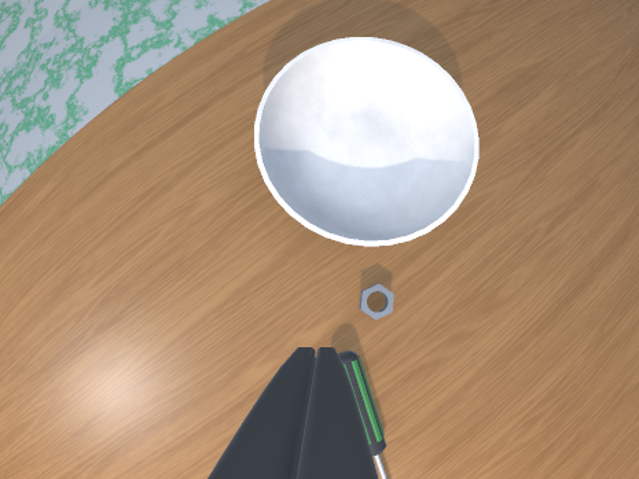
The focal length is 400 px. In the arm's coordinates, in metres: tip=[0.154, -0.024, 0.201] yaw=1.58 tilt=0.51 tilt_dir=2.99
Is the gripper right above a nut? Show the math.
Nut: pixel (386, 306)
Spot straight below the gripper: (317, 319)
Offset right in the image: about 0.042 m
Offset up in the image: about 0.008 m
Image right, in the arm's axes = (cos(yaw), sin(yaw)) = (cos(1.58), sin(1.58)) = (-0.009, 1.000)
Image up, in the arm's axes = (-sin(yaw), cos(yaw)) = (-1.000, -0.009)
Move = offset right * image right + offset up * image up = 0.042 * (-0.009, 1.000) + 0.008 * (-1.000, -0.009) = (-0.008, 0.042) m
Target = tip + move = (0.154, -0.024) + (-0.008, 0.042) = (0.146, 0.018) m
Distance to move = sqrt((-0.008)^2 + 0.042^2) = 0.043 m
Lined up (within 0.02 m)? 0.043 >= 0.02, so no
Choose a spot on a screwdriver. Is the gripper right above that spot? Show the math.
Screwdriver: pixel (366, 405)
Spot straight below the gripper: (317, 319)
Offset right in the image: about 0.028 m
Offset up in the image: about -0.051 m
Image right, in the arm's axes = (cos(yaw), sin(yaw)) = (cos(1.58), sin(1.58)) = (-0.009, 1.000)
Image up, in the arm's axes = (-sin(yaw), cos(yaw)) = (-1.000, -0.009)
Move = offset right * image right + offset up * image up = 0.028 * (-0.009, 1.000) + (-0.051) * (-1.000, -0.009) = (0.051, 0.028) m
Target = tip + move = (0.154, -0.024) + (0.051, 0.028) = (0.205, 0.004) m
Distance to move = sqrt(0.051^2 + 0.028^2) = 0.058 m
Lined up (within 0.02 m)? 0.058 >= 0.02, so no
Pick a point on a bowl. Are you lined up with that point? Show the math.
Bowl: pixel (366, 142)
Spot straight below the gripper: (317, 319)
Offset right in the image: about 0.031 m
Offset up in the image: about 0.114 m
Image right, in the arm's axes = (cos(yaw), sin(yaw)) = (cos(1.58), sin(1.58)) = (-0.009, 1.000)
Image up, in the arm's axes = (-sin(yaw), cos(yaw)) = (-1.000, -0.009)
Move = offset right * image right + offset up * image up = 0.031 * (-0.009, 1.000) + 0.114 * (-1.000, -0.009) = (-0.114, 0.030) m
Target = tip + move = (0.154, -0.024) + (-0.114, 0.030) = (0.040, 0.006) m
Distance to move = sqrt((-0.114)^2 + 0.030^2) = 0.118 m
Lined up (within 0.02 m)? 0.118 >= 0.02, so no
